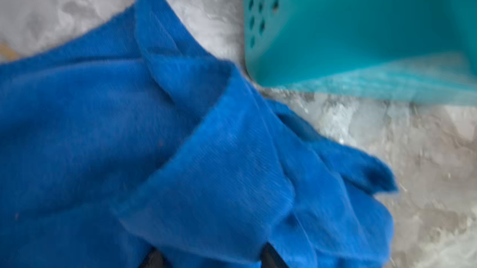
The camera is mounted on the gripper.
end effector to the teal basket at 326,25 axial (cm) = 1.3
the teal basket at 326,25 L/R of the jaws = right
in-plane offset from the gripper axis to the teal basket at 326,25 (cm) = 4.0 to the right, then 9.4 up
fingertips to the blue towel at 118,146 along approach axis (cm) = 2.3
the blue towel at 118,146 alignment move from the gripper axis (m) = 0.045 to the left, then 0.047 up
